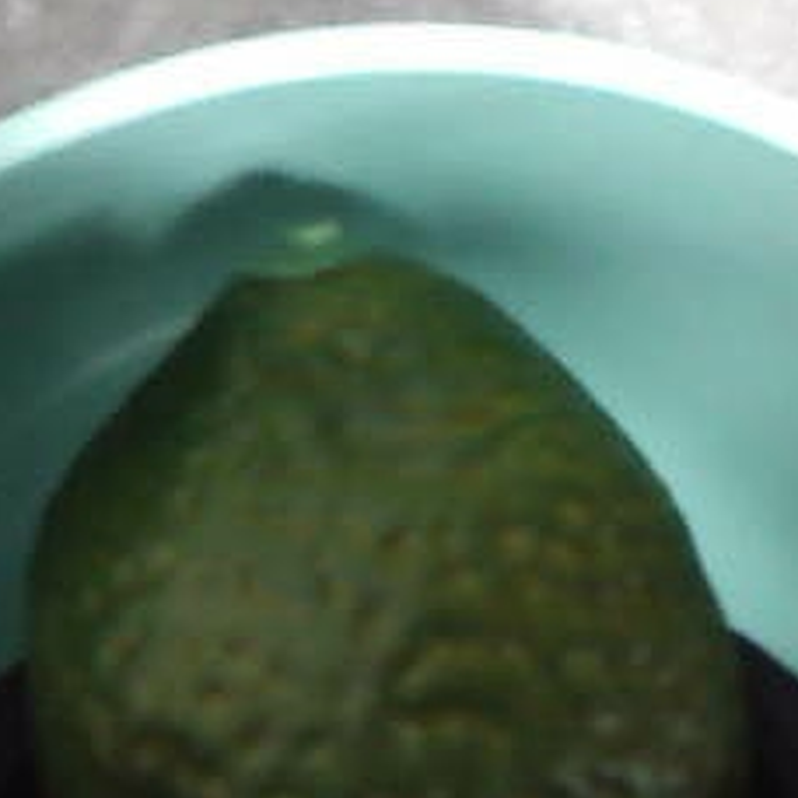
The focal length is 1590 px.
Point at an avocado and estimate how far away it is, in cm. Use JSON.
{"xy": [390, 701], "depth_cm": 8.8}
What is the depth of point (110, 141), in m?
0.103
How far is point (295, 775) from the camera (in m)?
0.087
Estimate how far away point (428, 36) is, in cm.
10.4
